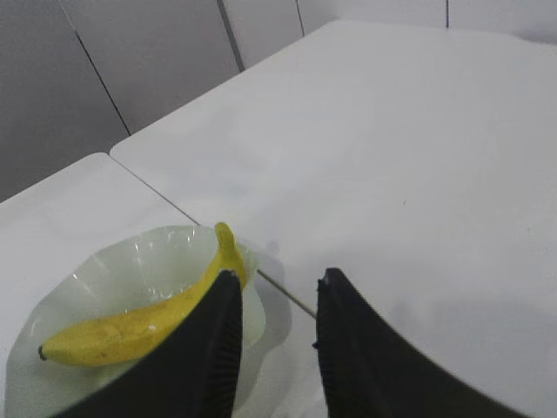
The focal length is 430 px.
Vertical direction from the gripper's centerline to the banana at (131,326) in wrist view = Down.
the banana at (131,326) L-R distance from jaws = Left 12.6 cm.
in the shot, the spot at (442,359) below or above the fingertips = Below.
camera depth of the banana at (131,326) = 38.5 cm.
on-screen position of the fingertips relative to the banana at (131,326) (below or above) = Above.
